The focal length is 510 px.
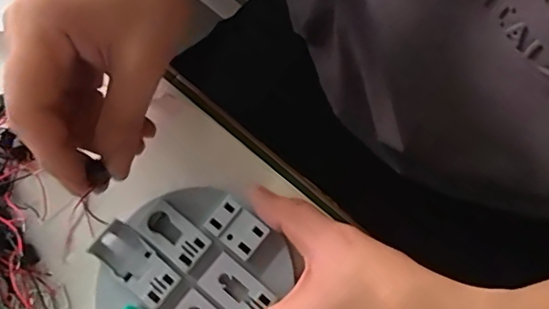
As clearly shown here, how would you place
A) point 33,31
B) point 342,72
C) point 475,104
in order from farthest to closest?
1. point 342,72
2. point 475,104
3. point 33,31

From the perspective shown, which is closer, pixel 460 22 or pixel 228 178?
pixel 460 22

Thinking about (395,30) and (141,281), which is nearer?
(141,281)

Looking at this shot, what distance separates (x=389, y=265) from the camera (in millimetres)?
227

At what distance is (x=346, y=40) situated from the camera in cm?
39.0

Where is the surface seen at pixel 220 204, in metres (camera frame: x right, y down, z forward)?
(-0.029, 0.027, 0.275)

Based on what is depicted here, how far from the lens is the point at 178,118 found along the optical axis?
301 mm

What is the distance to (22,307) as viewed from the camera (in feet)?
0.92

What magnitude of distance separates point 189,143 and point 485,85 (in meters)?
0.17

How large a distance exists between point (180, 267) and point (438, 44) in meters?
0.19

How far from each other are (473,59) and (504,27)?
33 mm

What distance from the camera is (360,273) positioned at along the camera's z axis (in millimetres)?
225

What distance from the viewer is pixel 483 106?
0.29 meters

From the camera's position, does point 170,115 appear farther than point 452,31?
Yes

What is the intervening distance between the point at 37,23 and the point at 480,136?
25.8 cm

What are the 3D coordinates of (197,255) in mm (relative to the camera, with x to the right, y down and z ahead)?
(-40, 53, 267)

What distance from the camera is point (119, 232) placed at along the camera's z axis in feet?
0.92

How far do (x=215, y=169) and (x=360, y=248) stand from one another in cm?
10.4

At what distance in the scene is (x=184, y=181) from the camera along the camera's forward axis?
0.30 m

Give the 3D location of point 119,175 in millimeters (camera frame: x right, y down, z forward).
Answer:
(-78, 11, 256)

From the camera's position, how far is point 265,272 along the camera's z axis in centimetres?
27.3

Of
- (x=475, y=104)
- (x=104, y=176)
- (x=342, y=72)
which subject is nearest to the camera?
(x=104, y=176)
